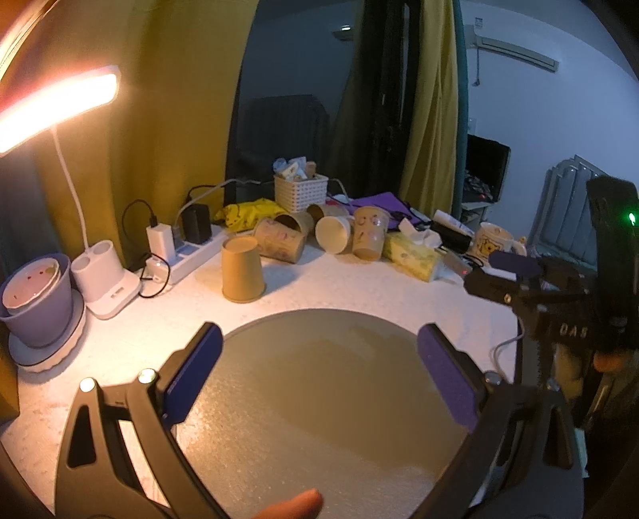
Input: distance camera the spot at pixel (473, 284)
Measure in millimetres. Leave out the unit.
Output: 151
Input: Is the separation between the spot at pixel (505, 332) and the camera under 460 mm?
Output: Yes.
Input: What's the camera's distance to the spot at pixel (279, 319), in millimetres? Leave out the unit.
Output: 312
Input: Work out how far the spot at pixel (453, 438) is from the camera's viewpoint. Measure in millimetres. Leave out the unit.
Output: 168
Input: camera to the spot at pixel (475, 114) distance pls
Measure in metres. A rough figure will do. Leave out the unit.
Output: 1.42
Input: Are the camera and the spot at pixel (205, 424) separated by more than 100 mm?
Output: Yes.
